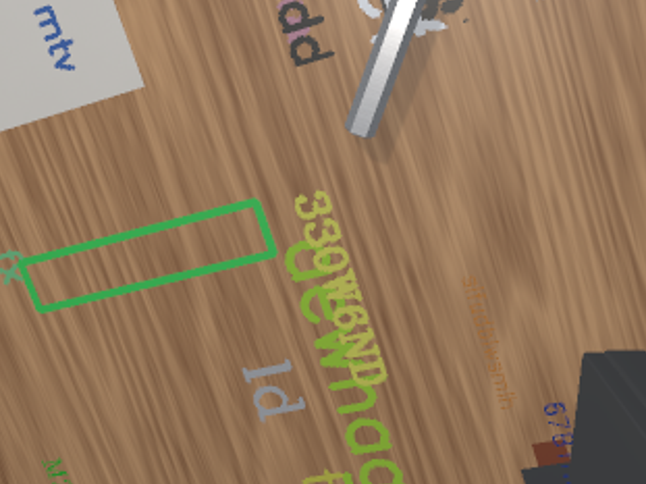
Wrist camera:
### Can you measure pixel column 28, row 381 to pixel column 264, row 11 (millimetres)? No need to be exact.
168 millimetres

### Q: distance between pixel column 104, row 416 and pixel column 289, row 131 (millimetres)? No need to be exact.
133 millimetres

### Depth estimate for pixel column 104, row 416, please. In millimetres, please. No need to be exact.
357 millimetres

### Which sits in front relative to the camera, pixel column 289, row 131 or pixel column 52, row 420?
pixel column 289, row 131

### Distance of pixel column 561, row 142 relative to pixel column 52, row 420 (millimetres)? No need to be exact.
211 millimetres

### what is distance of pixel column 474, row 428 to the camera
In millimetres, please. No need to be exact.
336 millimetres

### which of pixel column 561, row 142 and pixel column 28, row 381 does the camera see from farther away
pixel column 28, row 381

